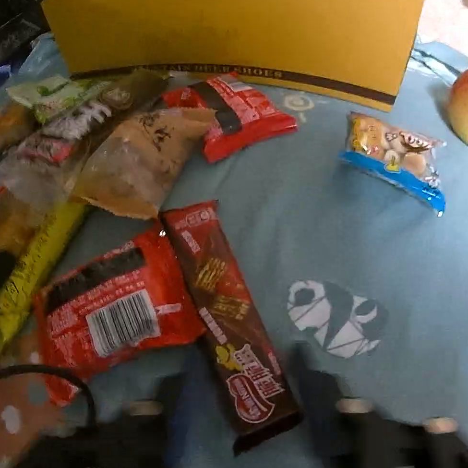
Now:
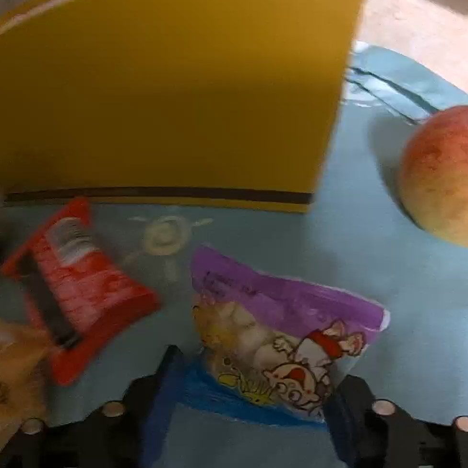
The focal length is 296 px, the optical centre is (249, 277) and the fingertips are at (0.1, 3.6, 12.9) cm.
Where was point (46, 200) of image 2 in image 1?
[198, 73]
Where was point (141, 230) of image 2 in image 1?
[280, 97]
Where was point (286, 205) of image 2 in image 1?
[377, 103]
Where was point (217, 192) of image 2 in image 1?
[335, 84]
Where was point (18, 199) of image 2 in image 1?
[168, 68]
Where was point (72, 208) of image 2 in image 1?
[231, 74]
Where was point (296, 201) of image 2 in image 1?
[384, 101]
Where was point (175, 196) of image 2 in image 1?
[306, 83]
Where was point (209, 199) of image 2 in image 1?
[325, 89]
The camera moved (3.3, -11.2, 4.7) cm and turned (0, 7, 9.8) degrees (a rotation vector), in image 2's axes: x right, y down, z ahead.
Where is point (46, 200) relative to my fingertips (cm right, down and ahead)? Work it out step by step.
In image 1: (198, 73)
Lens distortion: too large to triangulate
Depth ≈ 15.1 cm
Right of the camera ≈ -12.9 cm
Down from the camera ≈ -4.9 cm
From the fingertips = (right, down, depth) − fingertips = (-12.9, -4.9, 15.1) − (0.1, 3.6, 12.9) = (-13.0, -8.5, 2.2) cm
If I closed now, would that point be between the fingertips? no
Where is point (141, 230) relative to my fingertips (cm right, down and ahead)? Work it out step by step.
In image 1: (280, 97)
Lens distortion: too large to triangulate
Depth ≈ 14.9 cm
Right of the camera ≈ -5.8 cm
Down from the camera ≈ -2.5 cm
From the fingertips = (right, down, depth) − fingertips = (-5.8, -2.5, 14.9) − (0.1, 3.6, 12.9) = (-5.9, -6.1, 2.0) cm
If I closed now, would that point be between the fingertips? no
